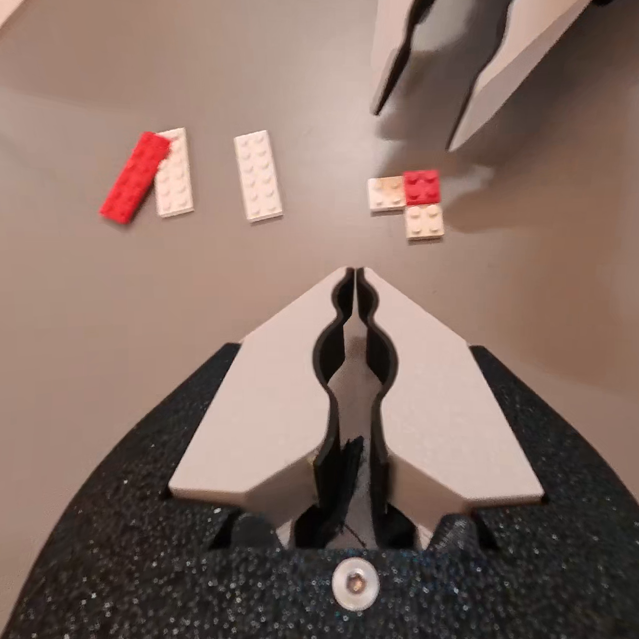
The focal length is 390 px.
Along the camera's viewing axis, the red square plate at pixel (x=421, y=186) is 18 cm out.
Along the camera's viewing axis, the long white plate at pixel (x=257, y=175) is 20 cm out.
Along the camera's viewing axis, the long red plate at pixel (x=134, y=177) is 20 cm out.
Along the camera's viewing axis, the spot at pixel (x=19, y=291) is 20 cm out.
